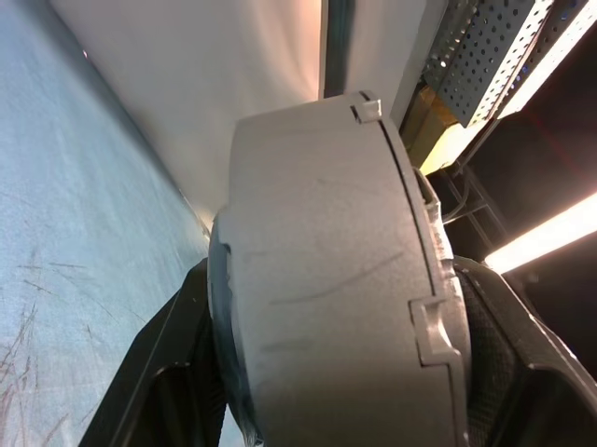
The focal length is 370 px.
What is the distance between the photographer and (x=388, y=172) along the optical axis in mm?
70

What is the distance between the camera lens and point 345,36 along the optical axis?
52.3 centimetres

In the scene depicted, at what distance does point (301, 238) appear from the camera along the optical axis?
6.5cm

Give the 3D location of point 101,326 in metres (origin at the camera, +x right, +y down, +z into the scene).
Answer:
(-0.144, 0.073, 0.263)

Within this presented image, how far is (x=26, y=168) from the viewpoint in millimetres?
258

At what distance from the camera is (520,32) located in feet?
1.61

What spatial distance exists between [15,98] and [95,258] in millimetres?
140

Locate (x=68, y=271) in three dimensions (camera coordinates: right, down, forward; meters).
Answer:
(-0.161, 0.032, 0.253)

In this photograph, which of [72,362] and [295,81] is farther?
[295,81]

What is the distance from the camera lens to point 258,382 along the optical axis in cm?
6.1

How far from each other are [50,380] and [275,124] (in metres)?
0.20

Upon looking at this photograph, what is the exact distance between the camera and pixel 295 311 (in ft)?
0.20

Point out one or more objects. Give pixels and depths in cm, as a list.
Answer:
- housing (326, 279): 6.3 cm

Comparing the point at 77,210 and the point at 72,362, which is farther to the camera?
the point at 77,210

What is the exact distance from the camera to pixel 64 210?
28.5cm

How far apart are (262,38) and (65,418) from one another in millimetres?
575

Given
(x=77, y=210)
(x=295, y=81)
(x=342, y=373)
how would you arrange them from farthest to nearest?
1. (x=295, y=81)
2. (x=77, y=210)
3. (x=342, y=373)
